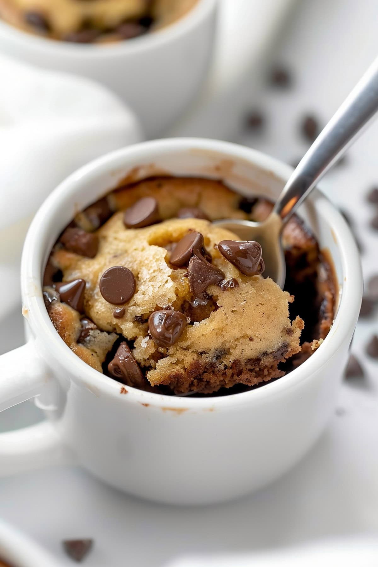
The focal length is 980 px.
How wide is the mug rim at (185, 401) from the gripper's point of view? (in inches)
3.2 inches
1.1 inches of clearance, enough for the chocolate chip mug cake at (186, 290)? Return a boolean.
false
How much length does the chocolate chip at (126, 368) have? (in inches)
0.4 inches
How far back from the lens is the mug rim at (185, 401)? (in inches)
8.6 inches
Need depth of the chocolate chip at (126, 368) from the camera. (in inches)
8.9 inches
